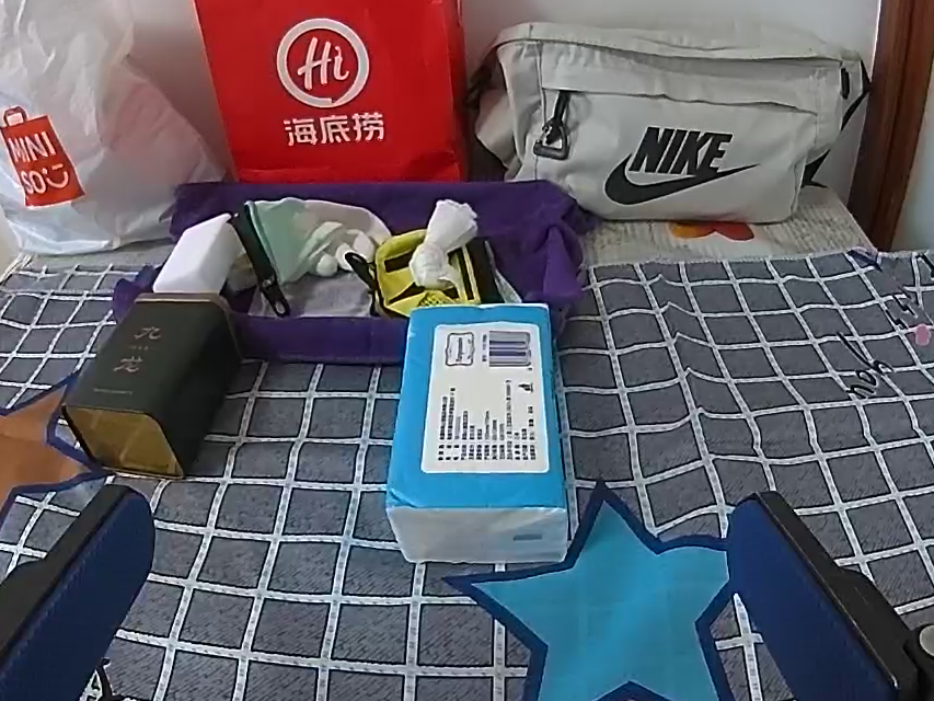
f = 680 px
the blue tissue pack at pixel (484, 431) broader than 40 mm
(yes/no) Yes.
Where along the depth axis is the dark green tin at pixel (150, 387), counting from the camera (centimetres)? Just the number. 38.4
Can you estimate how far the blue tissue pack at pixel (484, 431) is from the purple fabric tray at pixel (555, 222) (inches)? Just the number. 9.8
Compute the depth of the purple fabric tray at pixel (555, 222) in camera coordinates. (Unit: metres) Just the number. 0.548
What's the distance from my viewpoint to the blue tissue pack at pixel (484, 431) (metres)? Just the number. 0.348
